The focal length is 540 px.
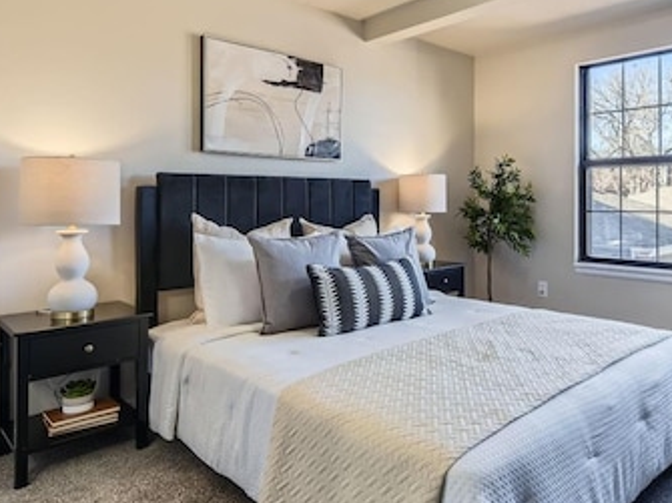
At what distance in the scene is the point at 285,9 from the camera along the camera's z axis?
134 inches

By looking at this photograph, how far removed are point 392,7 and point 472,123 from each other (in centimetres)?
148

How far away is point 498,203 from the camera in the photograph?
13.9 feet

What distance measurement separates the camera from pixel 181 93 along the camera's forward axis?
3.11 metres

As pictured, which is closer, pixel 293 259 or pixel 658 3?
pixel 293 259

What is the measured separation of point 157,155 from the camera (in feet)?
10.1

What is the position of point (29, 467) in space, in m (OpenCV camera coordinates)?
(-1.24, 0.89, 2.58)

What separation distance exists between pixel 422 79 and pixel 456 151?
2.28 ft

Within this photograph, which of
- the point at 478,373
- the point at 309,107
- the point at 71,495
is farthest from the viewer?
the point at 309,107

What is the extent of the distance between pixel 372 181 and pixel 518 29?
1.60m

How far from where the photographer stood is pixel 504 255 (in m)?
4.53

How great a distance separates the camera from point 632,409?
178 cm

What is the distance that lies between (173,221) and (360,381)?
1.59 m

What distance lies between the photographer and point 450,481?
4.39 ft

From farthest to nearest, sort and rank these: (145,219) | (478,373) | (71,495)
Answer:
1. (145,219)
2. (71,495)
3. (478,373)

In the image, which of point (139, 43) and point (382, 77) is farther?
point (382, 77)

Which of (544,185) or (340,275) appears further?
(544,185)

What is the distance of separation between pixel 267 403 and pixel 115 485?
897 millimetres

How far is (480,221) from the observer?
4.33 meters

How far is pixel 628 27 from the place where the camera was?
137 inches

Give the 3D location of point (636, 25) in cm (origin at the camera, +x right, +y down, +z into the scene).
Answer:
(213, -160, 343)

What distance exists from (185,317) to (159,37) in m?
1.52

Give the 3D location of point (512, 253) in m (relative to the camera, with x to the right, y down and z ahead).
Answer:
(1.53, 0.01, 4.47)
